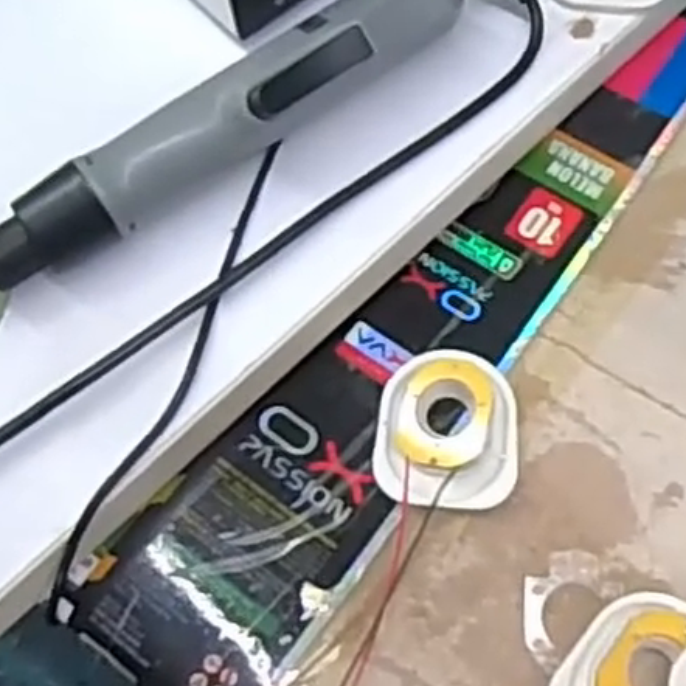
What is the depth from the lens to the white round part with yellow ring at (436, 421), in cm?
37.6
